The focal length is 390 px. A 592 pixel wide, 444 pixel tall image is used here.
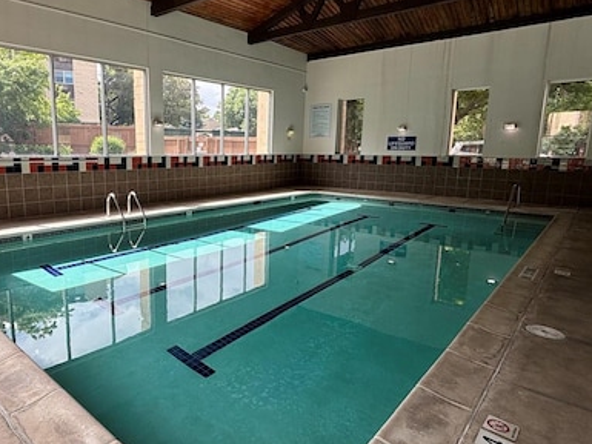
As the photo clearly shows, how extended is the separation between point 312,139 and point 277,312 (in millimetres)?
7652

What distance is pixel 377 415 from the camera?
208 centimetres

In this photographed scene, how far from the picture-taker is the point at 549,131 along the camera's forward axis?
8065 millimetres

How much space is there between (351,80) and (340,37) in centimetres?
105

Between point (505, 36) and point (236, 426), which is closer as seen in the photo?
point (236, 426)

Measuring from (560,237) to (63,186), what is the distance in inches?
261

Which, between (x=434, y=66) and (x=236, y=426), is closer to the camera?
(x=236, y=426)

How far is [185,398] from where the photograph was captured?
2.01 metres

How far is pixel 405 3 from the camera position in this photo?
6.18 metres

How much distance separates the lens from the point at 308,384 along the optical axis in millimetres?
2261

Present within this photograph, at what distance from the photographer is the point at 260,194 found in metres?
8.40

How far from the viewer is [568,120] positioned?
793cm

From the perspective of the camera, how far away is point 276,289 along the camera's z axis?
3.66 metres

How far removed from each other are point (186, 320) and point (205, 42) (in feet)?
19.9

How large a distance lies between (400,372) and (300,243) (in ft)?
9.71

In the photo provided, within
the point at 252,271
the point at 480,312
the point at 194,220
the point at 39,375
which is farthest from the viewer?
the point at 194,220

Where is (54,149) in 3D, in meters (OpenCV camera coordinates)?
(-3.56, -1.06, 5.07)

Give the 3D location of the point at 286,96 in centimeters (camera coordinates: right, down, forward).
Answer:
(-34, -309, 951)

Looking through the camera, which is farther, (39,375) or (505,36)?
(505,36)

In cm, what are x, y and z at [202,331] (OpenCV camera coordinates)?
(-71, 79, 275)

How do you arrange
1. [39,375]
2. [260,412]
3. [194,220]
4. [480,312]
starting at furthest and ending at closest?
[194,220]
[480,312]
[260,412]
[39,375]

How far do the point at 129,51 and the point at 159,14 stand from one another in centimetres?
82

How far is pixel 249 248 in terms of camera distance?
4.95 metres
